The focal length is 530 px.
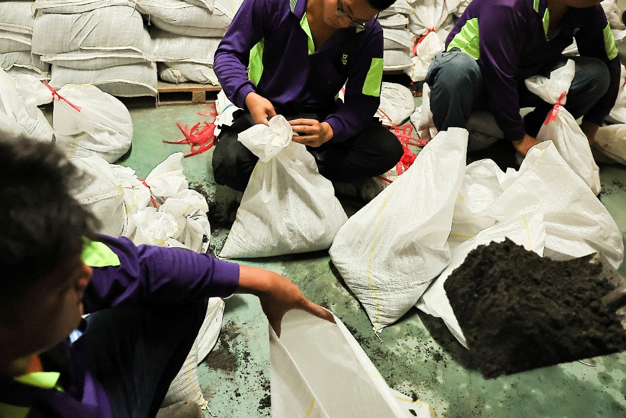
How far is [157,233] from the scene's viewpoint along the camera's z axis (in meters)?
1.60

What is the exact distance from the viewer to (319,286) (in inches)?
70.9

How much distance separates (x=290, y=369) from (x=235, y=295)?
0.64 metres

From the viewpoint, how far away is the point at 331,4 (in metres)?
1.69

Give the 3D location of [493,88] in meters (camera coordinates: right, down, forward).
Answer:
(0.71, -0.47, 2.14)

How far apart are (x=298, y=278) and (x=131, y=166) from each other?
0.90 metres

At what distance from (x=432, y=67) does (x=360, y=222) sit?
848 mm

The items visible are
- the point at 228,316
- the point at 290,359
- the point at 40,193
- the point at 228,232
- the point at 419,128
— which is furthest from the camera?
the point at 419,128

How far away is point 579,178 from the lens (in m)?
1.76

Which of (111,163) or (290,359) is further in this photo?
(111,163)

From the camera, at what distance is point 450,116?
215 centimetres

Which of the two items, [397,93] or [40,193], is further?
[397,93]

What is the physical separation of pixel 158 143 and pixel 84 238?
1.74m

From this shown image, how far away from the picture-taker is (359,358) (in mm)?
1130

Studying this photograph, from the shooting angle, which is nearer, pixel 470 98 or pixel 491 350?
pixel 491 350

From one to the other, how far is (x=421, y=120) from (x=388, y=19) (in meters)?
0.56

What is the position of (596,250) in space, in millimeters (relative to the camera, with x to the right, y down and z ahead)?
(916, 134, 1763)

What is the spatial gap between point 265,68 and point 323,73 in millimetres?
223

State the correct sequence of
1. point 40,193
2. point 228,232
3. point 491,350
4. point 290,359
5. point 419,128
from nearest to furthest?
point 40,193 < point 290,359 < point 491,350 < point 228,232 < point 419,128

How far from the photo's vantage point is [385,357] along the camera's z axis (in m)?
1.62

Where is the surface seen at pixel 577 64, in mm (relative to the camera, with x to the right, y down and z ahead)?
(1109, -606, 2288)

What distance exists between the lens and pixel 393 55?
269 centimetres

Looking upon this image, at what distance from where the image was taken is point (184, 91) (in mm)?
2552
